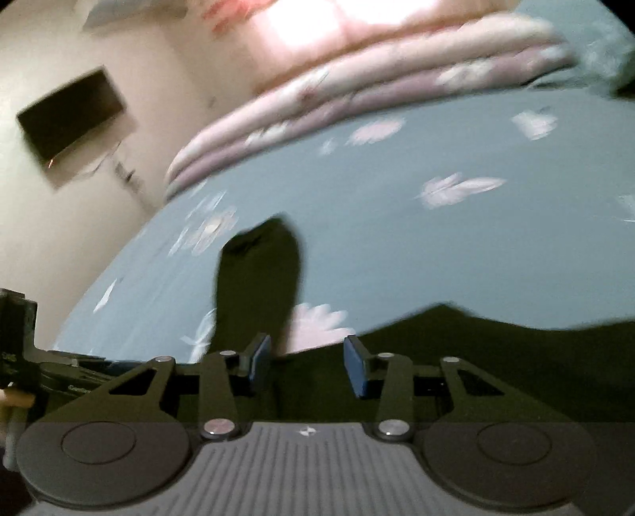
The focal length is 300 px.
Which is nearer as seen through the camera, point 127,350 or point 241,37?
point 127,350

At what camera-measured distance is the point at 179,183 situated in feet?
4.33

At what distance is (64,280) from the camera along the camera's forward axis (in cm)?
126.0

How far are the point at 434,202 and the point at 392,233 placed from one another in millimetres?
78

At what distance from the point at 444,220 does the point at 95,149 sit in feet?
6.71

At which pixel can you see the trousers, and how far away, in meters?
(258,286), 0.393 meters

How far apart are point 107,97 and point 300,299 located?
2.06m

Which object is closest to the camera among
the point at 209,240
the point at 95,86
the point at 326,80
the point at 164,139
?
the point at 209,240

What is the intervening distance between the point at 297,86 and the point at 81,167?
58.09 inches

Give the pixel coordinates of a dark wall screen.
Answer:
(71, 115)

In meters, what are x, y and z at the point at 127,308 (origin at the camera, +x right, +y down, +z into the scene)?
(-0.446, 0.088, 0.622)

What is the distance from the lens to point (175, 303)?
50.7 cm

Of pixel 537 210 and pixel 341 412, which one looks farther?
pixel 537 210

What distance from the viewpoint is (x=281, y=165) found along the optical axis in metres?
0.80

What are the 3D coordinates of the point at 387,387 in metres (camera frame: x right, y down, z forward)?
(0.022, 0.032, 0.076)

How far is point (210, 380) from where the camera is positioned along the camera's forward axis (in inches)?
3.12

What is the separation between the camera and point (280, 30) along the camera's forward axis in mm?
1809

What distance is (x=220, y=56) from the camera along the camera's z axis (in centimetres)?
211.2

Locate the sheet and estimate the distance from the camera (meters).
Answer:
[436, 246], 0.307 meters

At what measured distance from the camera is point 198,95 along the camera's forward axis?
216.7 cm
